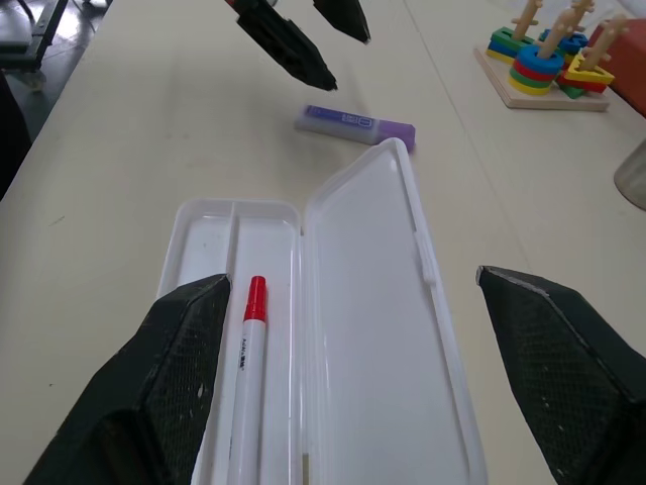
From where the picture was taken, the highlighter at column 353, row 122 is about 36.9 centimetres away.
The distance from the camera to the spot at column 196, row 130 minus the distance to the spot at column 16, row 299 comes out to 11.7 centimetres.
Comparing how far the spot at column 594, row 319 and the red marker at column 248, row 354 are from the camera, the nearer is the spot at column 594, row 319.
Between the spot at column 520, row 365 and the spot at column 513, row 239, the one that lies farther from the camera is the spot at column 513, row 239.
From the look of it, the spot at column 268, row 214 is 30.2 centimetres from the camera.
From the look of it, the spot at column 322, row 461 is 19.8 centimetres from the camera.
